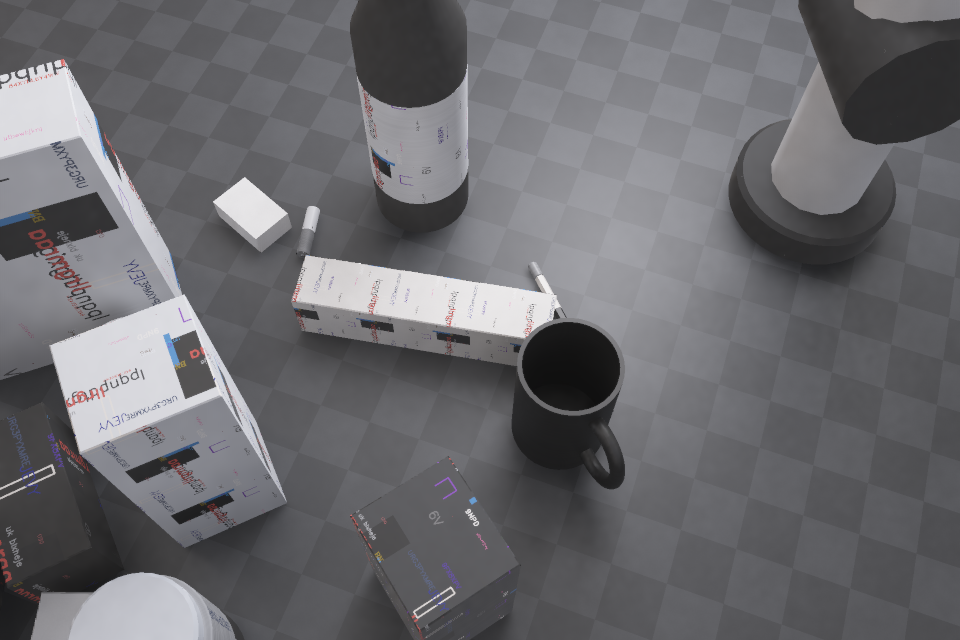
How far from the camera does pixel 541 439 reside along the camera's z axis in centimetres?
61.0

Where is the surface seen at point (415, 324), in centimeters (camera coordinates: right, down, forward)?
(-4.6, 0.3, 65.8)

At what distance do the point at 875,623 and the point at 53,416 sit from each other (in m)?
0.56

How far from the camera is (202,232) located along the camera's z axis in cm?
74.3

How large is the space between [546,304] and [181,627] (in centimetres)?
31.9

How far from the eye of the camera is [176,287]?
697 mm

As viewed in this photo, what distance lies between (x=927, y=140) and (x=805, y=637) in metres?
0.44

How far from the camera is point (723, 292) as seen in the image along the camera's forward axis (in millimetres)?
720

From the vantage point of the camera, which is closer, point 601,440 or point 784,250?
point 601,440

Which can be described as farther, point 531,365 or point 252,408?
point 252,408

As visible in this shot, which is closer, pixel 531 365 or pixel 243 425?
pixel 243 425

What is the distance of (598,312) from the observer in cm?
71.1

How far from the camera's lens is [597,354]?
61.4 cm

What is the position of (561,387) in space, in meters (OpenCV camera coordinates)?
(0.060, 0.050, 0.677)

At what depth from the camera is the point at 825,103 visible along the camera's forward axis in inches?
24.75

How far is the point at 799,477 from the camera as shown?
25.58 inches

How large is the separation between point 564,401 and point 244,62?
429mm

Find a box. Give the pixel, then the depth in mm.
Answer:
(439,555), 492 mm
